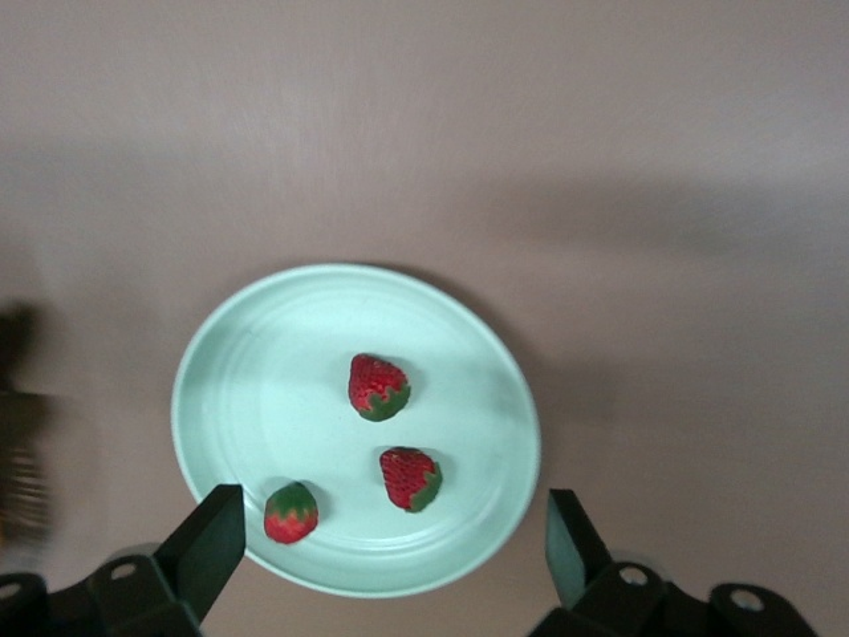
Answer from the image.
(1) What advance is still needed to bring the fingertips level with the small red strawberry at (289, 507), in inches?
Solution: roughly 4.8 in
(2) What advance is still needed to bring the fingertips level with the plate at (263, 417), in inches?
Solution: roughly 5.3 in
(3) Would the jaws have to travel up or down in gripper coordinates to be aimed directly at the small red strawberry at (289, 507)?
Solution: down
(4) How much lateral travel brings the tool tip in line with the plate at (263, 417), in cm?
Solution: left by 8.6 cm
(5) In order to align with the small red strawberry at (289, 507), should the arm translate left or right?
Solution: left
